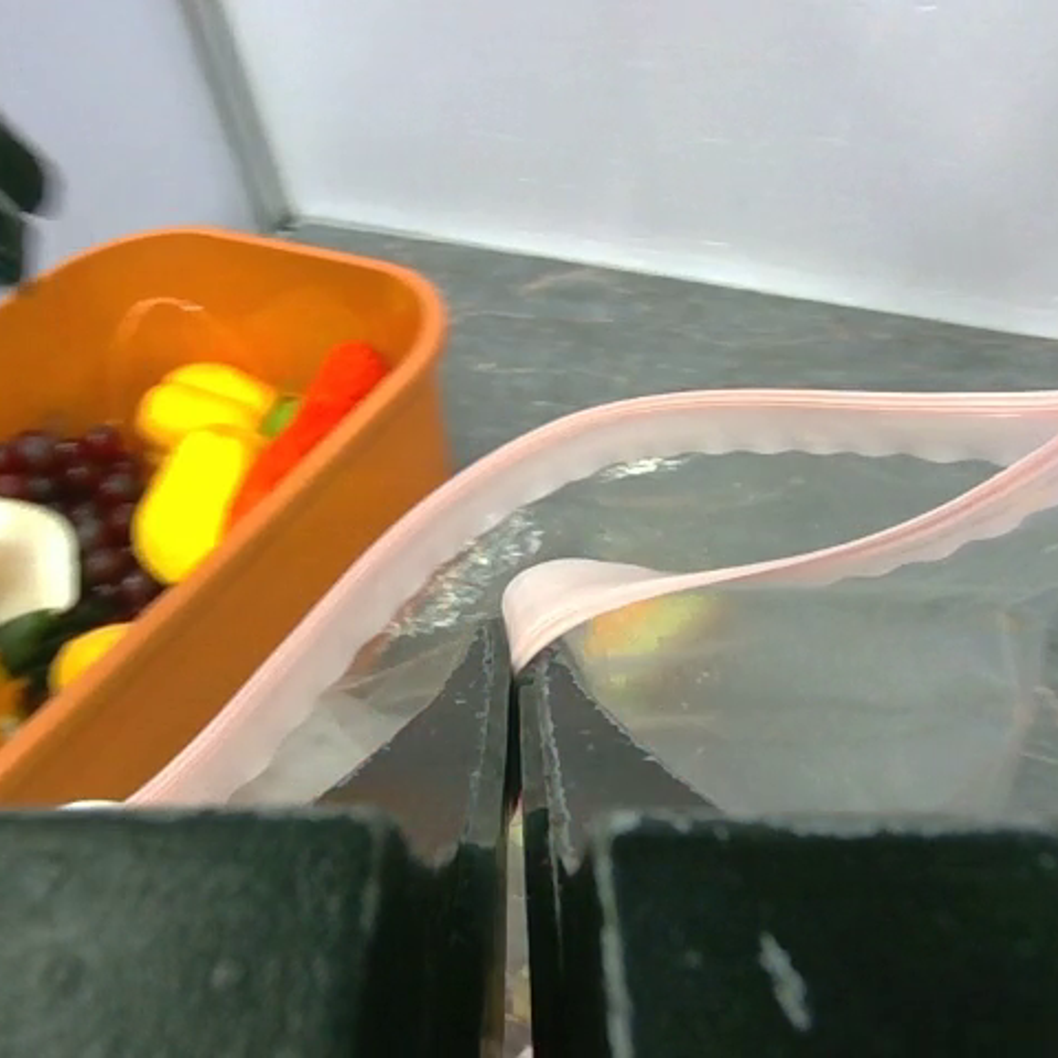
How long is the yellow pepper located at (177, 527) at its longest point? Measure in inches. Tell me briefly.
Measured end to end, the yellow pepper located at (177, 527) is approximately 3.3in.
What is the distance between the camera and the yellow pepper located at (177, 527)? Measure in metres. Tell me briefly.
The depth of the yellow pepper located at (177, 527) is 0.491m.
